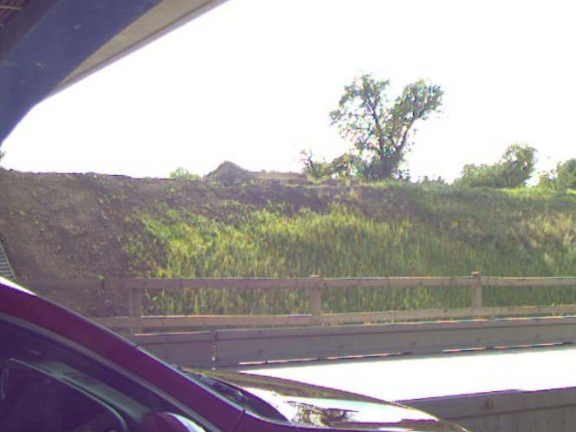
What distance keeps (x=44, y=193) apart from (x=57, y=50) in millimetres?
28952

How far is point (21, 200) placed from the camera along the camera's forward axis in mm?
47231

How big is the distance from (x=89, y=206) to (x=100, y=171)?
5.01 m

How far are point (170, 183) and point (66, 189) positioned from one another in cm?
730

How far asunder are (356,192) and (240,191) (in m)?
9.21

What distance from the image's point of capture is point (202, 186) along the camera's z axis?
55973 millimetres

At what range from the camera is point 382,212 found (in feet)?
198

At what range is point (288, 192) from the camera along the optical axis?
58.8 metres

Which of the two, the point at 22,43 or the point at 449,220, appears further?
the point at 449,220

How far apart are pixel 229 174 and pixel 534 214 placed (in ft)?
83.6

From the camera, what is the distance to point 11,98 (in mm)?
25237

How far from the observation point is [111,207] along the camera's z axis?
49863mm

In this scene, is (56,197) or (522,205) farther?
(522,205)

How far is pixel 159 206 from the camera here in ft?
170

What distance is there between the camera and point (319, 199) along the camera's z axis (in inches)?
2336

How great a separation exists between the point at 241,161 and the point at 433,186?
51.2 ft

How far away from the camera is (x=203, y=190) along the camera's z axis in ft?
183

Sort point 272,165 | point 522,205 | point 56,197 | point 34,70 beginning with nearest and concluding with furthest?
point 34,70 < point 56,197 < point 272,165 < point 522,205

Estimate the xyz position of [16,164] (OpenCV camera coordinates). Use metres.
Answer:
(-16.17, -2.96, 50.63)

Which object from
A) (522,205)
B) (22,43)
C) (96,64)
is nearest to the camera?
(22,43)

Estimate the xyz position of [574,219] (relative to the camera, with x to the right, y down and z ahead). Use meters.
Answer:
(23.24, 0.26, 70.60)

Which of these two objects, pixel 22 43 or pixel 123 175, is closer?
pixel 22 43

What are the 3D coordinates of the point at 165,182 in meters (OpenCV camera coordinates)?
(-7.93, -2.02, 55.02)
